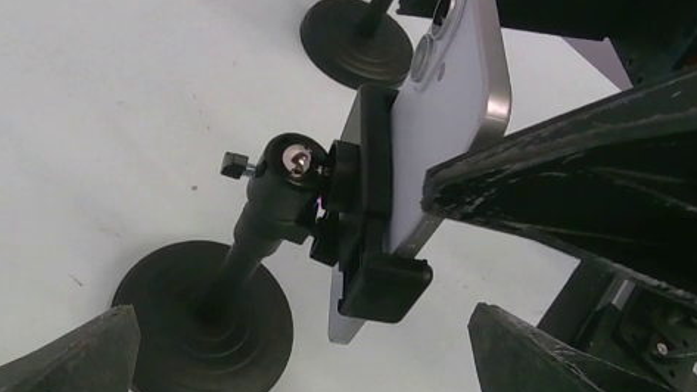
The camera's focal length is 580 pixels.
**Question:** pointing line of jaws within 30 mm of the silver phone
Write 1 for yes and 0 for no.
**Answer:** 0

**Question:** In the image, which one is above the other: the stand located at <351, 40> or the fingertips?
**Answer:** the stand located at <351, 40>

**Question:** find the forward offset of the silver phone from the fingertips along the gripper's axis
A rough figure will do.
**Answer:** 55 mm

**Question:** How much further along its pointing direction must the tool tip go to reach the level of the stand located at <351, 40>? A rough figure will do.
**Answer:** 393 mm

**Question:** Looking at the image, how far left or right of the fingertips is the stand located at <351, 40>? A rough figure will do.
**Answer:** 43 mm right

